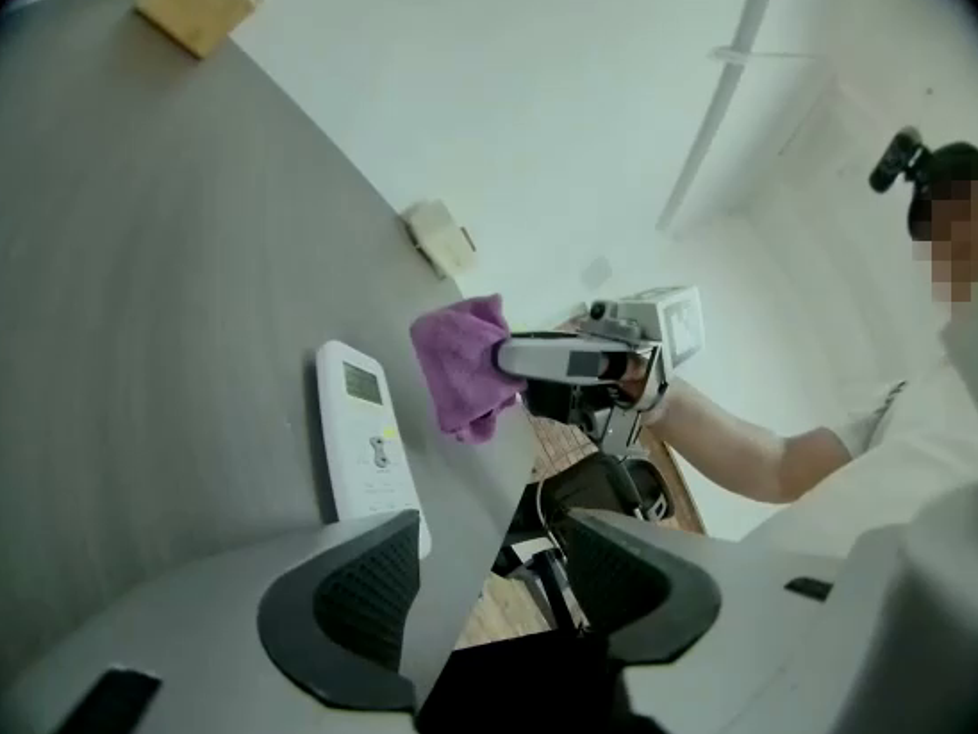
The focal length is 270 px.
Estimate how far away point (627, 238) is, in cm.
149.0
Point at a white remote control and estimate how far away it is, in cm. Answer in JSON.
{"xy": [370, 474], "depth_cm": 12.2}
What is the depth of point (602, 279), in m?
1.847
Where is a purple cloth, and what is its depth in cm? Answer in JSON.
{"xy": [454, 341], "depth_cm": 18.2}
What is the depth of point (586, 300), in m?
1.911
